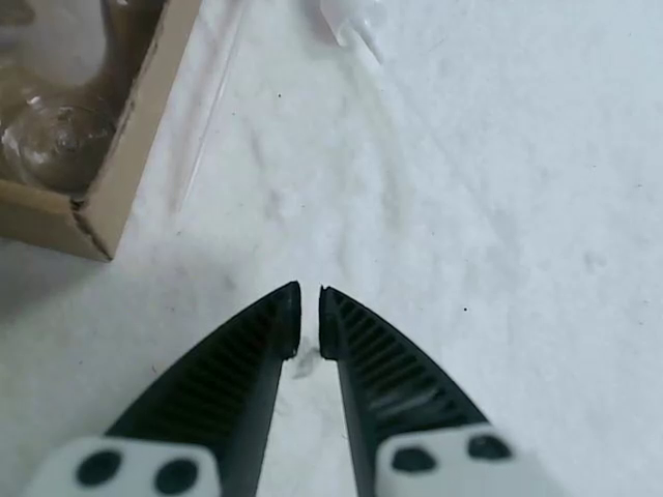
Say which is more distant from the camera: the point at (74, 125) or the point at (511, 310). -> The point at (511, 310).
Estimate the true distance between the point at (74, 125) and the point at (286, 244). (Unit: cm) Roughly is fine. -> 9 cm.
please estimate depth for the point at (38, 439)
(Unit: cm) Roughly is fine. -> 16 cm.
How far apart are the point at (94, 122) and the point at (371, 211) in real space, point to point (cm)? Roughly is fine. -> 12 cm.
How far off is the point at (286, 244) from whoever took this picture (cm)? Roughly is fine. -> 20 cm.
Quick one: depth of the point at (94, 122) (cm)? Roughly is fine. -> 18 cm.
